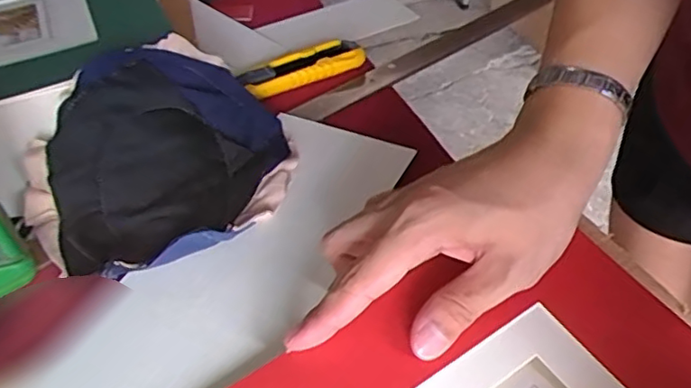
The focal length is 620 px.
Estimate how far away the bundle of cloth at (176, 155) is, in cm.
38.1
